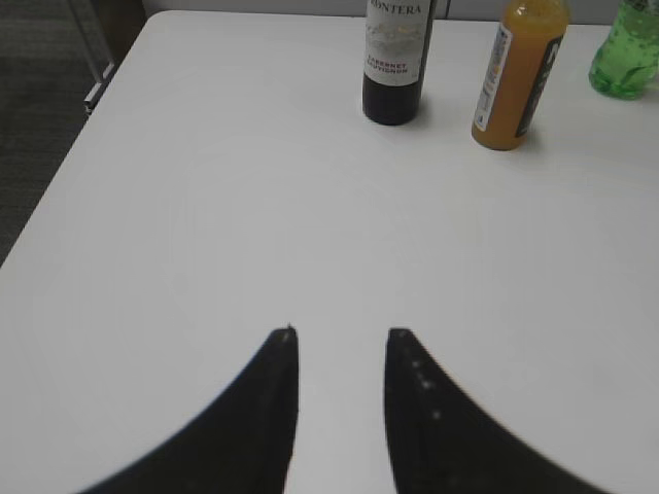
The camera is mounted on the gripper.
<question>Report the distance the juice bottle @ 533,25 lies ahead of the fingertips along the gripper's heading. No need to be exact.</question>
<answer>313 mm from the fingertips.</answer>
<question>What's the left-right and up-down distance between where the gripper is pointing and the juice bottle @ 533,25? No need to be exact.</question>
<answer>Needs 147 mm right and 84 mm up to point at the juice bottle @ 533,25.</answer>
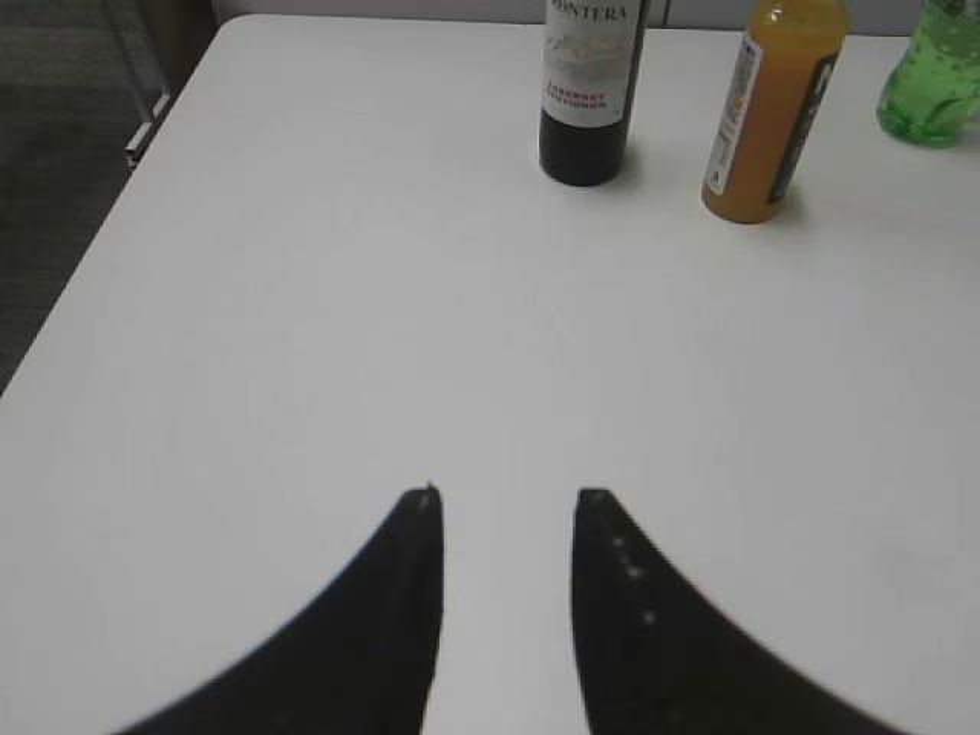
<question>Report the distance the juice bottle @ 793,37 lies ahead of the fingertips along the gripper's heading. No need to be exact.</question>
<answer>312 mm from the fingertips.</answer>
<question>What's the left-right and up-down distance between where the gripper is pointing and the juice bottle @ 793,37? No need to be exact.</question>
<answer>Needs 147 mm right and 84 mm up to point at the juice bottle @ 793,37.</answer>
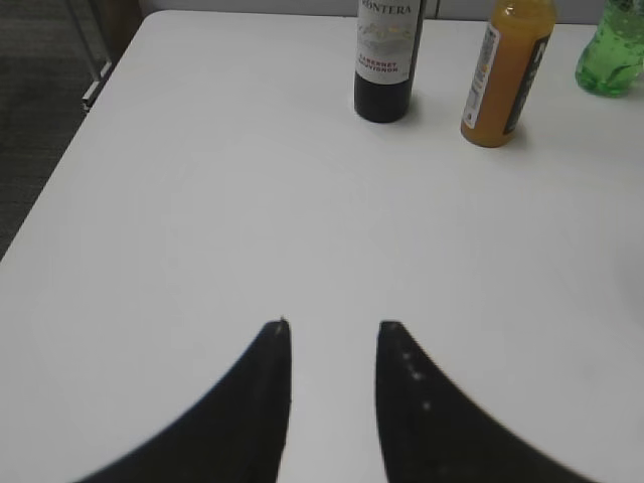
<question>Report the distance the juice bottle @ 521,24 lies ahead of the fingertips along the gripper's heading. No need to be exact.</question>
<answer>312 mm from the fingertips.</answer>
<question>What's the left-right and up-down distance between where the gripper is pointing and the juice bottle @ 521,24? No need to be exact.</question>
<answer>Needs 147 mm right and 84 mm up to point at the juice bottle @ 521,24.</answer>
